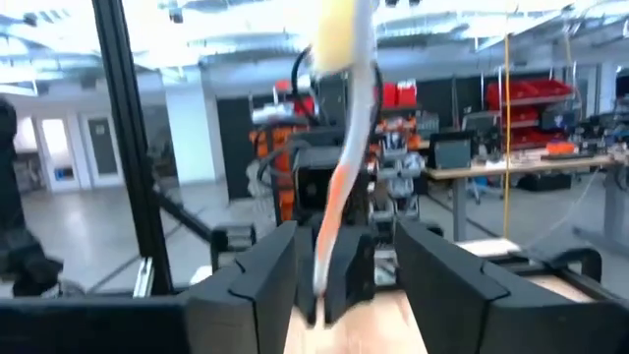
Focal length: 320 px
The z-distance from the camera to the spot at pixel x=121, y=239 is 345 centimetres.
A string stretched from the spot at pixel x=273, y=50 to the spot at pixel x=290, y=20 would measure 66 centimetres.
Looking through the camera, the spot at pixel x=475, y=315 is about 6 centimetres away.
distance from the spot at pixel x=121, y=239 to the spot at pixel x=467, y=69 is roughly 512 centimetres
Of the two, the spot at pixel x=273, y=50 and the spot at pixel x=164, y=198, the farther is the spot at pixel x=273, y=50.
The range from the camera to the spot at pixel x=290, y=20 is 406 centimetres.
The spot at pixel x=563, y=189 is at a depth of 385 centimetres.
